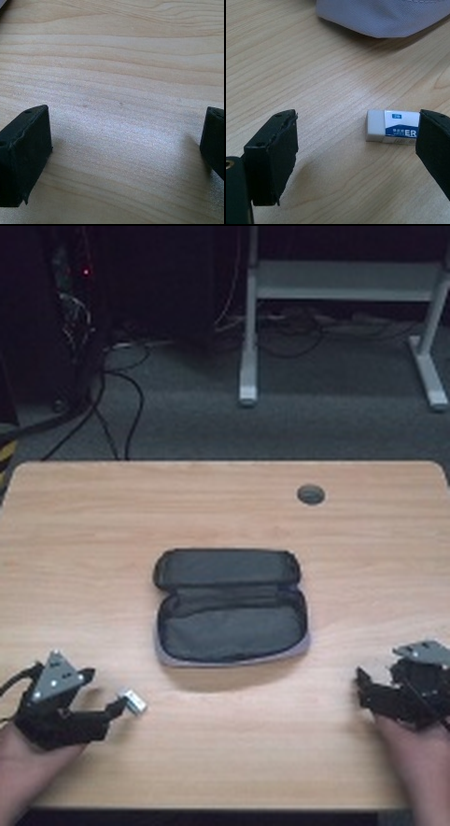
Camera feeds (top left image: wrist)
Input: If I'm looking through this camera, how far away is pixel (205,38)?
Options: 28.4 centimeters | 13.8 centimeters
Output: 13.8 centimeters
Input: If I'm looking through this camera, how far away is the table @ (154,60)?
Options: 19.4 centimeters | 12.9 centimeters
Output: 12.9 centimeters
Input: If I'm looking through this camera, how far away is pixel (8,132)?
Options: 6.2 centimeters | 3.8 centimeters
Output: 6.2 centimeters
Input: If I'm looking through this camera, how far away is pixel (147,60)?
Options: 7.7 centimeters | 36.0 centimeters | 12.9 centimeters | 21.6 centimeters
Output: 12.9 centimeters
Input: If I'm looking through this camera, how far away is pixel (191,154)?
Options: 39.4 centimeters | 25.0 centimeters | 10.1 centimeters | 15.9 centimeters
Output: 10.1 centimeters
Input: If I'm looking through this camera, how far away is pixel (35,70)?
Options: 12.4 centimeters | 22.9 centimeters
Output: 12.4 centimeters
